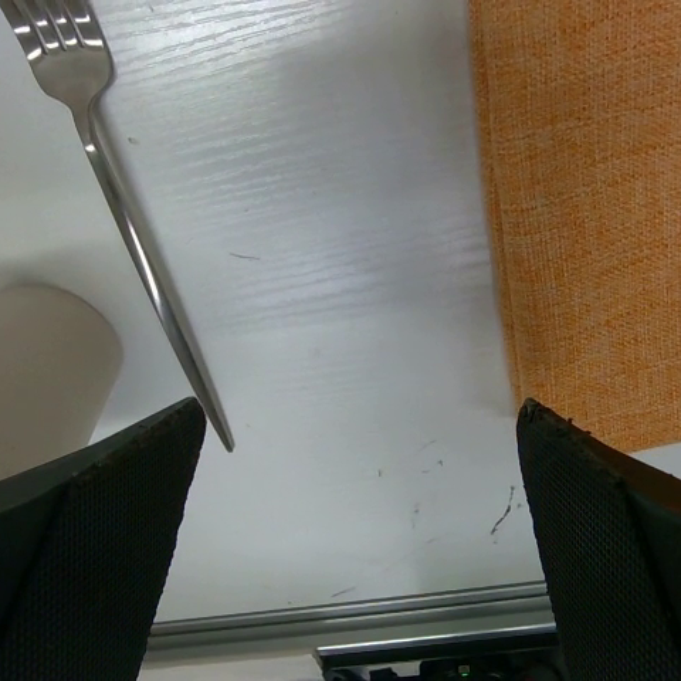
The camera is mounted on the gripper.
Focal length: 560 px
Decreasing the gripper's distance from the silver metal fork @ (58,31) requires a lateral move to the left.
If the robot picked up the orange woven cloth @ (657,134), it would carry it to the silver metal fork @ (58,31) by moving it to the left in the frame.
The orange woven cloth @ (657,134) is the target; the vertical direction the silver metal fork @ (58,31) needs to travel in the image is down.
